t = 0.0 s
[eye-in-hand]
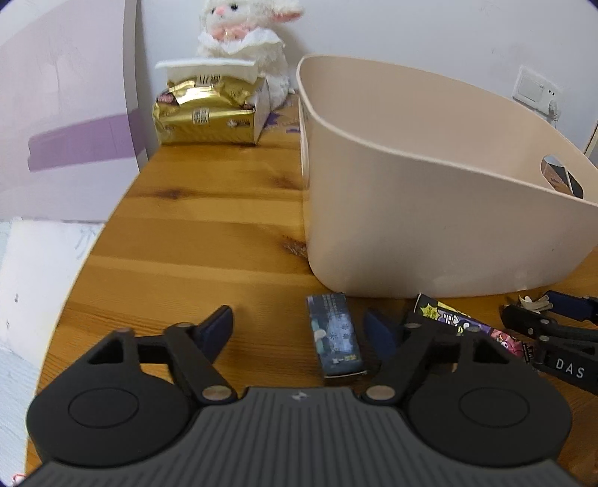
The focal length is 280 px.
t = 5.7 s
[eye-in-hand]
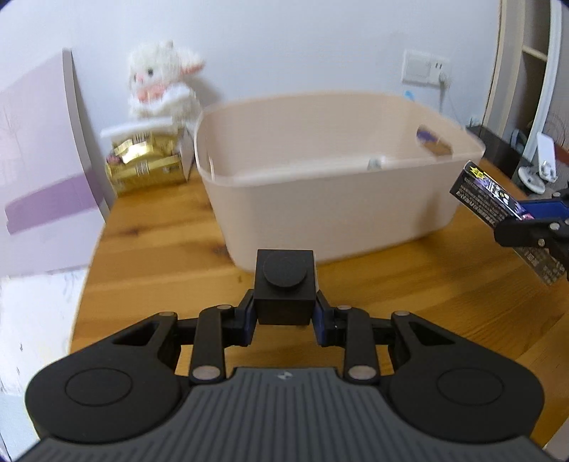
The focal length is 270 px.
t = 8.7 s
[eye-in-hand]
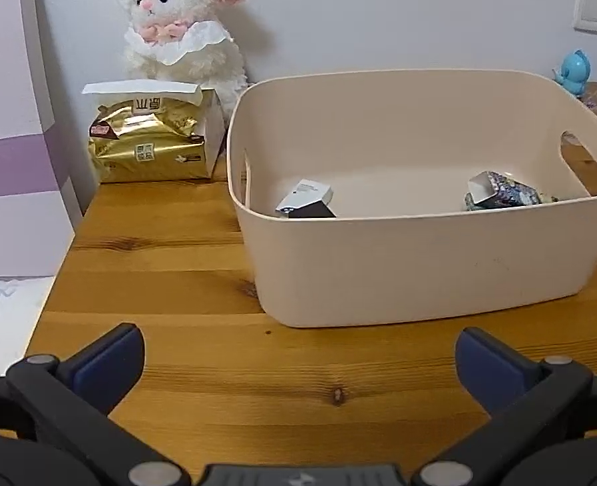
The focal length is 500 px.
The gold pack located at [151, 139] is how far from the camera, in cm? It's about 50.9 centimeters away.
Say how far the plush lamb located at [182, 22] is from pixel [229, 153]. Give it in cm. 28.9 centimeters or so.
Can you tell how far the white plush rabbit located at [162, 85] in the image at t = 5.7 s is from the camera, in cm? It's 39.1 centimeters away.
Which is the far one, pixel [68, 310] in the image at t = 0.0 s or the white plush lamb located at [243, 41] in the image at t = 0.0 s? It would be the white plush lamb located at [243, 41] in the image at t = 0.0 s.
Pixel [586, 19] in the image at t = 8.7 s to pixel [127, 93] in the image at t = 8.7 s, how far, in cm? Just about 66.8 centimeters.
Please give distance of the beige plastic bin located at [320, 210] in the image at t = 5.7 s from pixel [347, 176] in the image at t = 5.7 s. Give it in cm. About 3.5 centimeters, straight-line.
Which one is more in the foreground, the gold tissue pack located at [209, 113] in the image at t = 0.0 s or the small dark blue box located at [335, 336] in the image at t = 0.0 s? The small dark blue box is the nearer one.
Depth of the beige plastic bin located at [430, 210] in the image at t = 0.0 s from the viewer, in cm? About 11.1 centimeters.
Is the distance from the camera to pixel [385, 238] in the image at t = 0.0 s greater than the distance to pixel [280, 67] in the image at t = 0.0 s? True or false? False
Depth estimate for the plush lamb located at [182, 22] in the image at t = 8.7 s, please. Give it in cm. Approximately 53.7 centimeters.
